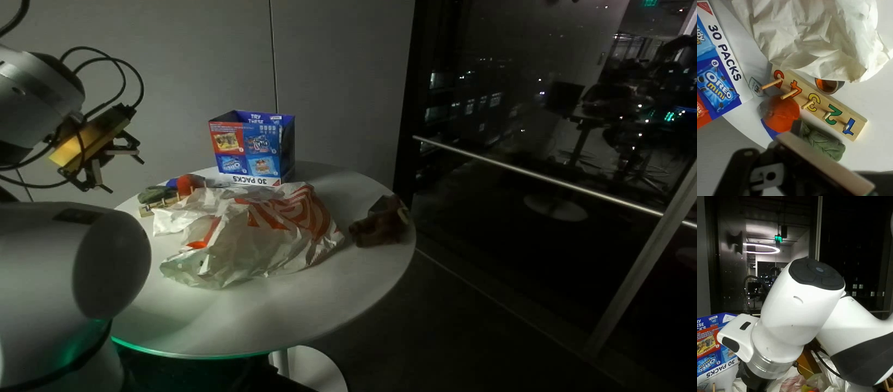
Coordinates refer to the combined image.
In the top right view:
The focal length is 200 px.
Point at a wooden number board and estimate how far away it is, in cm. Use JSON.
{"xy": [820, 104], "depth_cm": 38.1}
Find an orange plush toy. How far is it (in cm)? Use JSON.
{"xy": [781, 112], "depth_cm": 37.5}
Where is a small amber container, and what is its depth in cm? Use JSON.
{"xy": [828, 85], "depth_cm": 35.4}
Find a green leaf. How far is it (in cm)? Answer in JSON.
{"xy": [824, 144], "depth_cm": 40.1}
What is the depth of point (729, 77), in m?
0.448
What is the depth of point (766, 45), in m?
0.336
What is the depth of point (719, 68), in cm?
43.2
